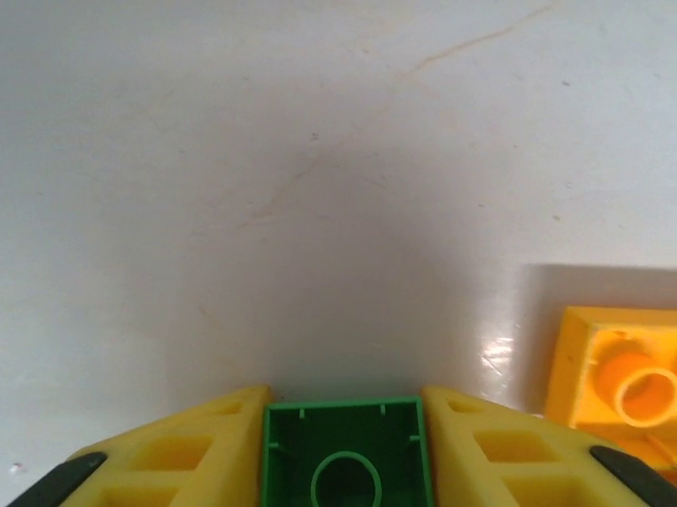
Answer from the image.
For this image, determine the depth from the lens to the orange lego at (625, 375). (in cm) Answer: 7.9 centimetres
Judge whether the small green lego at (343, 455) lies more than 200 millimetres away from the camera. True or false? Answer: false
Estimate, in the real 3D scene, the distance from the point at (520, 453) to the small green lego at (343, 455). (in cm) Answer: 3.1 centimetres
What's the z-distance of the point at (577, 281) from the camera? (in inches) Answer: 3.4 inches
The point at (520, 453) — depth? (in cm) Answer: 7.1 centimetres
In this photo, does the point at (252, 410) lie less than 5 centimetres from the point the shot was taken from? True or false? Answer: false
